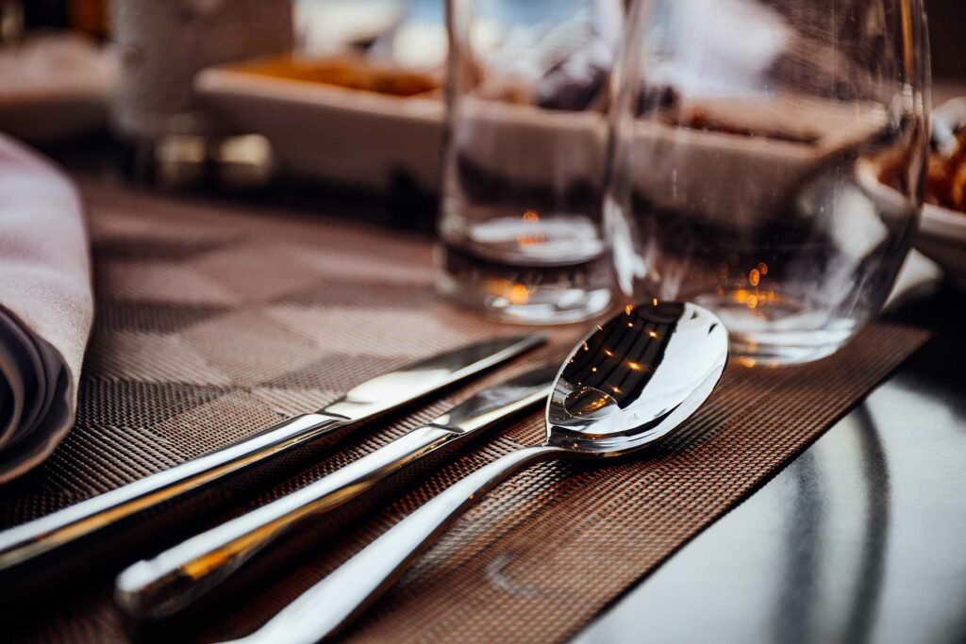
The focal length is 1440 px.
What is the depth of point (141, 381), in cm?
47.3
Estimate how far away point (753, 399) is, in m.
0.465
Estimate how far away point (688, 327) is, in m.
0.450
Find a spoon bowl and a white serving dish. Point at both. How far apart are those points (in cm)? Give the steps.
Spoon bowl: pixel (636, 377), depth ~ 43.5 cm
White serving dish: pixel (330, 126), depth ~ 69.9 cm
Gap across the image ~ 16.5 cm
Depth gap = 69.9 - 43.5 = 26.4 cm
Distance = sqrt(gap across the image**2 + depth gap**2) = sqrt(16.5**2 + 26.4**2) = 31.1 cm
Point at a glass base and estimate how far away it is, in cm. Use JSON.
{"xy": [527, 300], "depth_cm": 54.3}
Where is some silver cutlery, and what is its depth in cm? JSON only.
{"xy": [312, 499], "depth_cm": 37.1}
